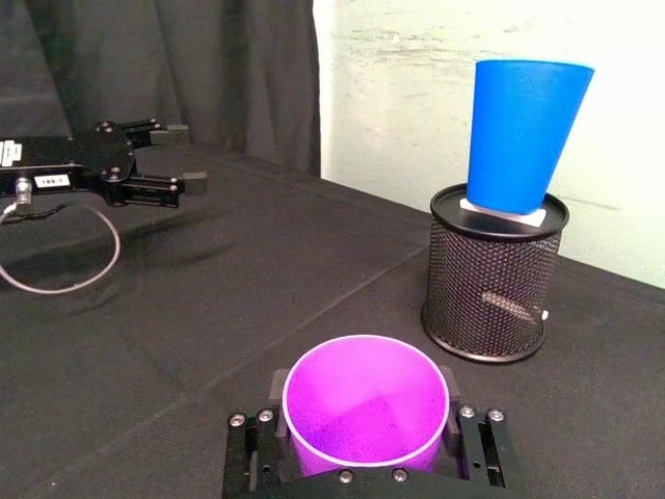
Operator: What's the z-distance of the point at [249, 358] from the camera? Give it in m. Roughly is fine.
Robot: 0.29 m
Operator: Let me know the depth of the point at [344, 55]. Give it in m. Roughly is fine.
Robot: 0.87 m
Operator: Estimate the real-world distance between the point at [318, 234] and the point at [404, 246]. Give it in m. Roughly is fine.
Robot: 0.10 m
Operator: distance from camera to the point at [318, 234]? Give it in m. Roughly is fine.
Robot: 0.46 m
